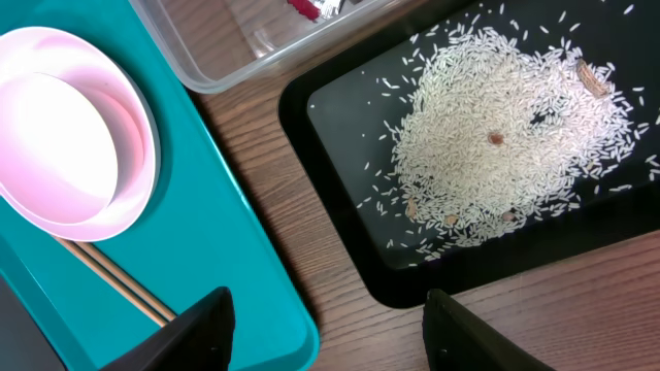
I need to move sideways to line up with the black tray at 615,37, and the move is 189 millimetres right.
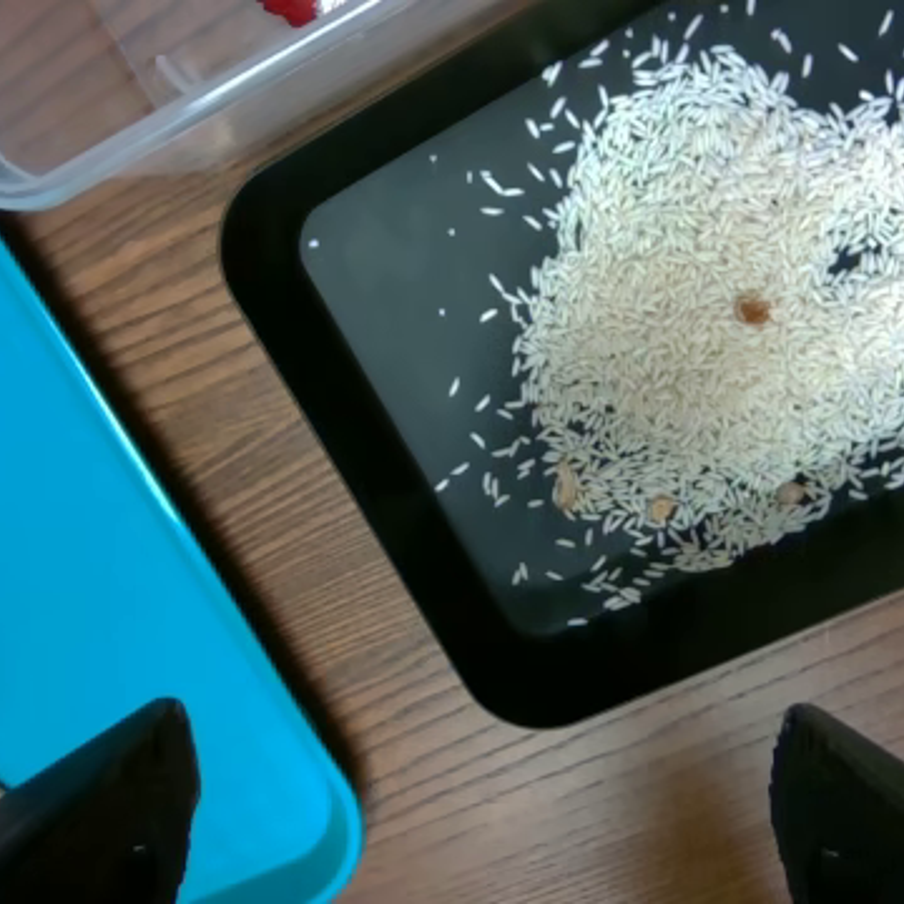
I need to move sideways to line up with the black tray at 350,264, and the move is 43 millimetres left.
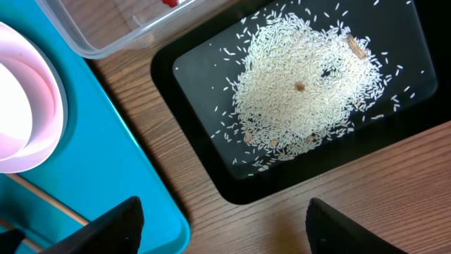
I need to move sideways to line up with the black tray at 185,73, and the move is 44 millimetres left.
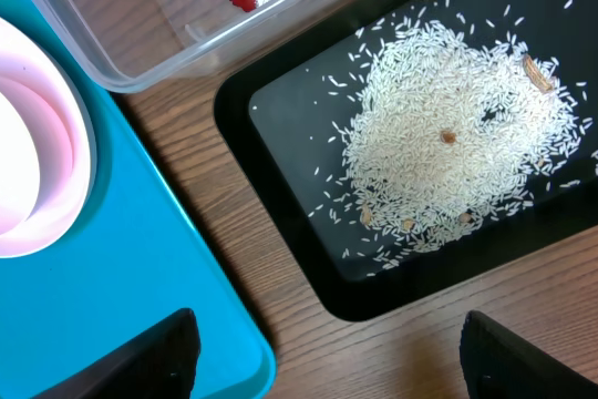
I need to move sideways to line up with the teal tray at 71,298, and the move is 229 millimetres left.
